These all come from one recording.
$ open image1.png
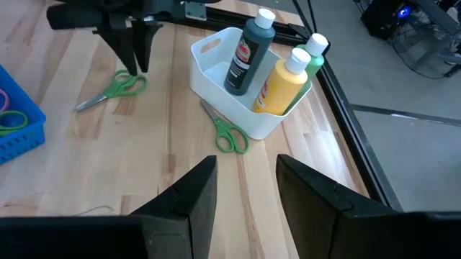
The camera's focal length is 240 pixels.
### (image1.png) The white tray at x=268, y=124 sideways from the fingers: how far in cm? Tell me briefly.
5.1 cm to the right, roughly.

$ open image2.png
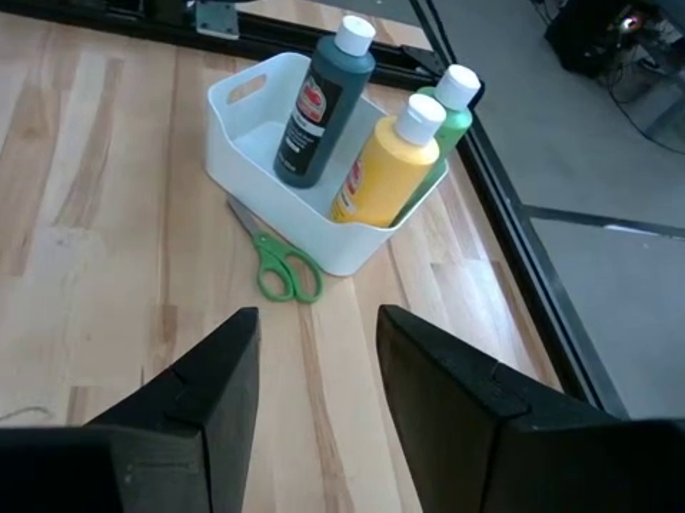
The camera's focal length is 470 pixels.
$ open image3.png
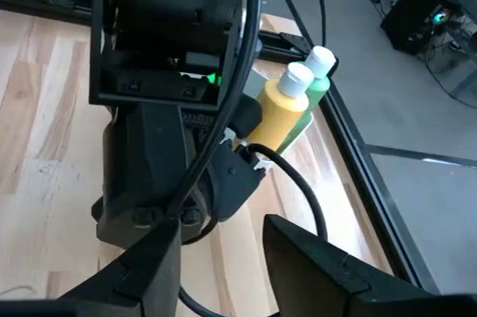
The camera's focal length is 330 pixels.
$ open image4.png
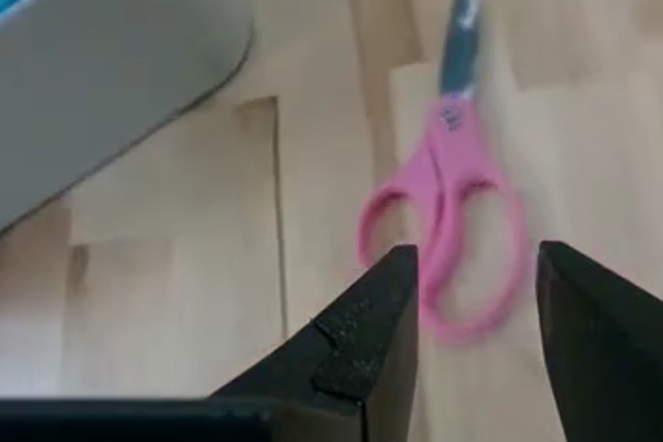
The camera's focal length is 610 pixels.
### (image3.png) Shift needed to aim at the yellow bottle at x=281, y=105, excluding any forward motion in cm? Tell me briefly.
Approximately 6.8 cm to the right and 1.3 cm up.

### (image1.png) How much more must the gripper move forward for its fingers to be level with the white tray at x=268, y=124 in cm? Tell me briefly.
25.6 cm along the approach axis.

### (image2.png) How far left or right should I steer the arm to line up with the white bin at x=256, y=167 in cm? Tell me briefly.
For the white bin at x=256, y=167: 3.3 cm to the left.

